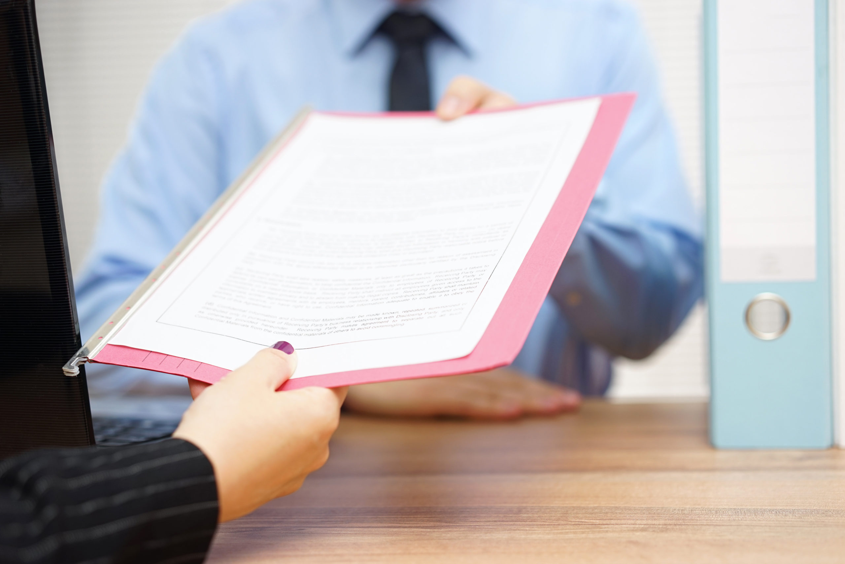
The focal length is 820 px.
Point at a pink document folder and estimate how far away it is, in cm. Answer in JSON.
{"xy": [508, 309], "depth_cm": 40.7}
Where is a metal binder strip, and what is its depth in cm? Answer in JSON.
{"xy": [181, 250], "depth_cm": 49.6}
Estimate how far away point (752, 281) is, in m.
0.518
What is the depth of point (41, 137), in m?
0.433
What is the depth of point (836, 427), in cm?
52.6
